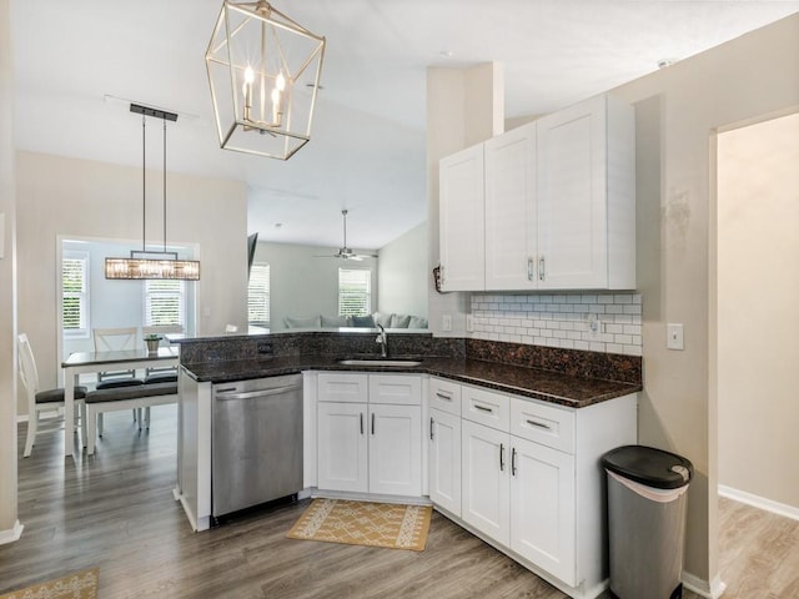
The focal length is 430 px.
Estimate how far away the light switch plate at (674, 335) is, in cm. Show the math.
Edge pixels: (675, 323), (675, 350)
True span ≈ 13.2 cm
Span in the image = 350 - 323 = 27 px
Distance = focal length * true span / span in the image = 430 * 13.2 / 27 = 210.2 cm
